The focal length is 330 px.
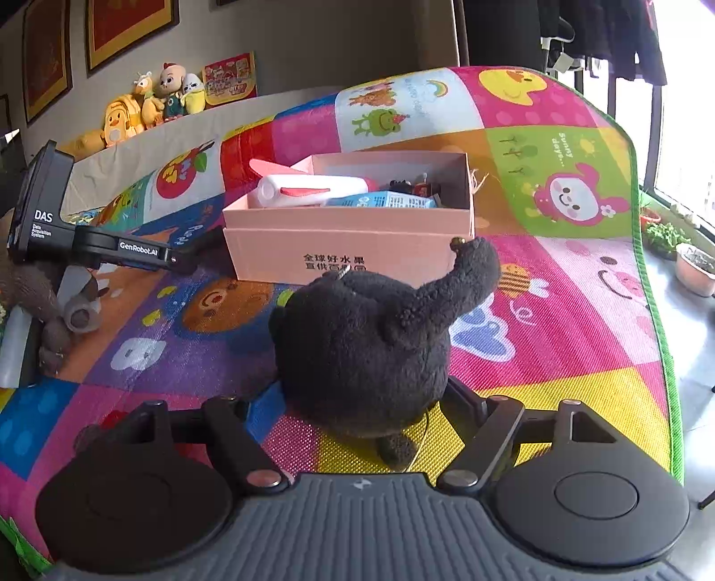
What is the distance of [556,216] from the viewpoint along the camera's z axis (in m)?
0.35

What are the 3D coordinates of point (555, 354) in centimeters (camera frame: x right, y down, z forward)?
(12.0, 3.3, 18.1)

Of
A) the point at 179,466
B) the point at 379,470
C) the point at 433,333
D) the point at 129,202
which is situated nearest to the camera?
the point at 179,466

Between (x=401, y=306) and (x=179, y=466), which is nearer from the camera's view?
(x=179, y=466)

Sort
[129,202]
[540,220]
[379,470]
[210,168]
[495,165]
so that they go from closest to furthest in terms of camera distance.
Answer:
[379,470] < [540,220] < [495,165] < [210,168] < [129,202]

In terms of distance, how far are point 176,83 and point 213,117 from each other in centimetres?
37.2

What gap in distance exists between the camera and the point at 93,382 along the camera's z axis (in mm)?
187

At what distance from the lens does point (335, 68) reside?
3.404ft

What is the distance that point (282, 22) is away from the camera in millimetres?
946

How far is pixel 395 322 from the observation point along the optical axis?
3.80 inches

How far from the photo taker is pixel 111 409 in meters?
0.17

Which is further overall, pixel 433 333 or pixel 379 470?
pixel 379 470

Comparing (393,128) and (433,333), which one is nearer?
(433,333)

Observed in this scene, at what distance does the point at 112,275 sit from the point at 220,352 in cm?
26.7

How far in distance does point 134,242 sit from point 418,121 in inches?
14.80

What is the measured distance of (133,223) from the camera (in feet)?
1.71

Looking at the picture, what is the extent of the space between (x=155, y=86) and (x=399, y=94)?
1.40m

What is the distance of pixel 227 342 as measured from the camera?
220mm

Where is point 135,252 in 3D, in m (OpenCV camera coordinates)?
(-0.182, -0.039, 0.222)

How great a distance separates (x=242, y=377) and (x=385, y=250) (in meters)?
0.13

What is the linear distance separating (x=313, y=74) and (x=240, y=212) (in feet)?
3.74

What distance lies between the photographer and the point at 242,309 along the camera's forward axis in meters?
0.25

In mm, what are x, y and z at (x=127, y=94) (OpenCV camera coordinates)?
(-1143, -1002, 1085)
